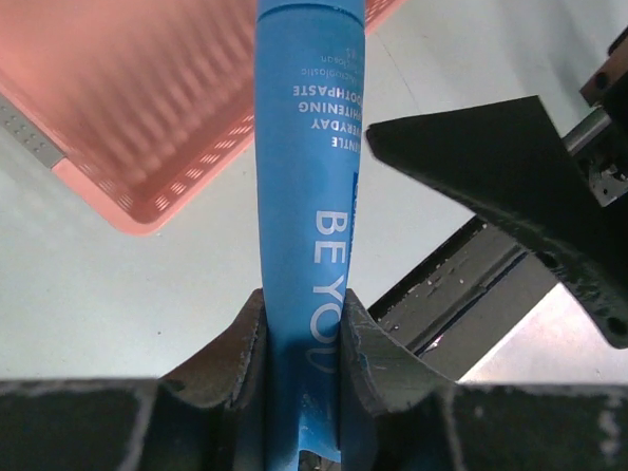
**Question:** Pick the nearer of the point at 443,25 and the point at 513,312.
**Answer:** the point at 443,25

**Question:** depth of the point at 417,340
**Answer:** roughly 45.2 centimetres

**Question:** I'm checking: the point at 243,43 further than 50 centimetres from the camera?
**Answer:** no

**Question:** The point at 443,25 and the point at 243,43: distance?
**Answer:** roughly 19.1 centimetres

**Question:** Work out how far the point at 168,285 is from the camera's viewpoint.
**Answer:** roughly 36.6 centimetres

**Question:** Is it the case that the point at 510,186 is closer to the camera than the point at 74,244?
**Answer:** yes

